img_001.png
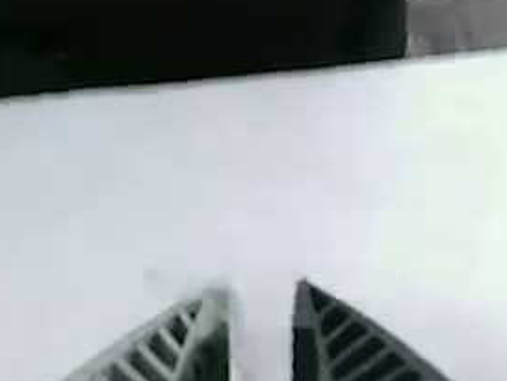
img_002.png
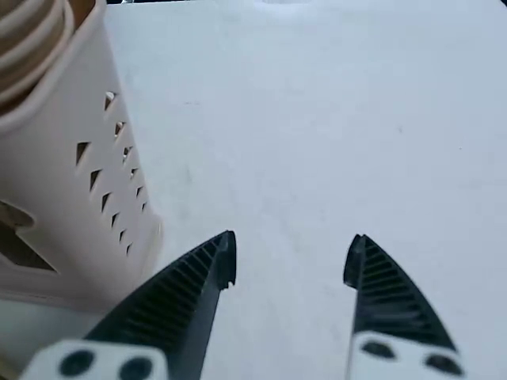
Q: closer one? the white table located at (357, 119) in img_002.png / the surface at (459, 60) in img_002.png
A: the white table located at (357, 119) in img_002.png
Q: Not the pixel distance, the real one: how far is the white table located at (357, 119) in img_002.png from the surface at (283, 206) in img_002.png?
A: 11.5 cm
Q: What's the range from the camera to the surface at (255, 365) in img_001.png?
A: 40.6 cm
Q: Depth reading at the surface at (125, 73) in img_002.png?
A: 33.6 cm
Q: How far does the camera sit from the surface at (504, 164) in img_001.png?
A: 46.2 cm
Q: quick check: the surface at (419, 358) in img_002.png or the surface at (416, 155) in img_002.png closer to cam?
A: the surface at (419, 358) in img_002.png
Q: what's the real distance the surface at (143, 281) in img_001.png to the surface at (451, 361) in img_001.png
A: 15.6 cm
